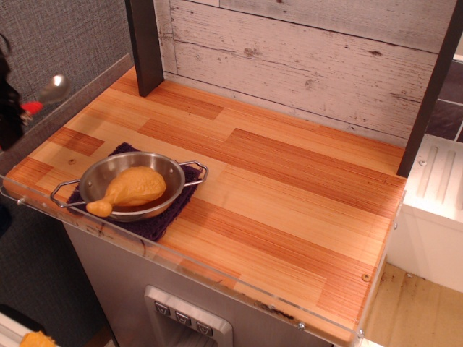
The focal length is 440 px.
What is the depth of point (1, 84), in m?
0.40
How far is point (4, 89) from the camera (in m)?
0.39
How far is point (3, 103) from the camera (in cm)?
40.1
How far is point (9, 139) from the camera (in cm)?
42.4
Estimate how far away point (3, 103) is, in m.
0.40
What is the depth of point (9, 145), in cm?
42.9
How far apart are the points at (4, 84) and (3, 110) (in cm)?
2.3
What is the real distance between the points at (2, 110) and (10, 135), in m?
0.04
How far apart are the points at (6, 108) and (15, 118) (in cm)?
1.3
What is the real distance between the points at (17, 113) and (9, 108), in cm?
1.2
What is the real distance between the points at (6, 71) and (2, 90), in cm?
3.0
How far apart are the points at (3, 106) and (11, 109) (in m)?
0.008
